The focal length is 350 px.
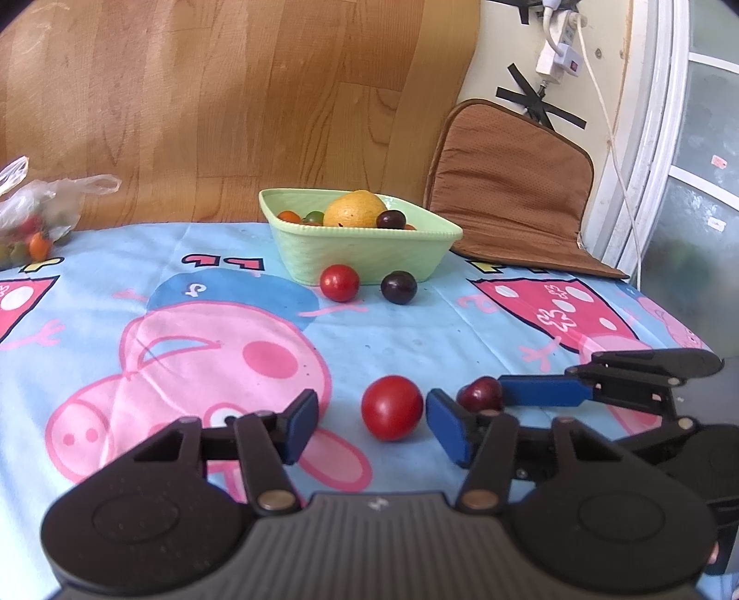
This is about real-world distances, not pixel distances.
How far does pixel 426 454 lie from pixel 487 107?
1.617 ft

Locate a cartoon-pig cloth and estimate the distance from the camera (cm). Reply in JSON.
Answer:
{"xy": [416, 333], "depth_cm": 23.5}

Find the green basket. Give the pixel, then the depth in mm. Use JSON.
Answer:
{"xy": [360, 252], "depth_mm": 255}

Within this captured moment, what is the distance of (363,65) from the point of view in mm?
350

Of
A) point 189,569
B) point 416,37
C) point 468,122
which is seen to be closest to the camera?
point 189,569

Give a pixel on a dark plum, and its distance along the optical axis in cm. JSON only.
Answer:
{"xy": [398, 287], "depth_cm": 25.5}

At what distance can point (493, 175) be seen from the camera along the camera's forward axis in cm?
48.9

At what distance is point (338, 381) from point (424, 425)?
0.051m

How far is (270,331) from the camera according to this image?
20.8cm

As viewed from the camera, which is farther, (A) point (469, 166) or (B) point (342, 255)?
(A) point (469, 166)

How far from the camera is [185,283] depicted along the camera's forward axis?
0.237m

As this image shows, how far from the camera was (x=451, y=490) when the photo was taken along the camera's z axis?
13.4 centimetres

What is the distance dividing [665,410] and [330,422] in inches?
6.56

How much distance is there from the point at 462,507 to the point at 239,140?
45.5 cm

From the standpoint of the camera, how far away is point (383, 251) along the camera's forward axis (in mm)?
262

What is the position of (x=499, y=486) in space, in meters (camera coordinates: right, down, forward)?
(0.025, 0.034, 0.061)

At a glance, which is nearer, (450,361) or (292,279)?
(450,361)

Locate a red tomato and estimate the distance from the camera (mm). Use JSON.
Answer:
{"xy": [340, 283], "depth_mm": 243}

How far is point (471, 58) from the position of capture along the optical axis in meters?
0.366

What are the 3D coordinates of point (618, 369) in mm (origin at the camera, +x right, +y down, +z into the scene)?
(126, 27, 148)

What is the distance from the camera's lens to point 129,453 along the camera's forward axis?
0.064 meters
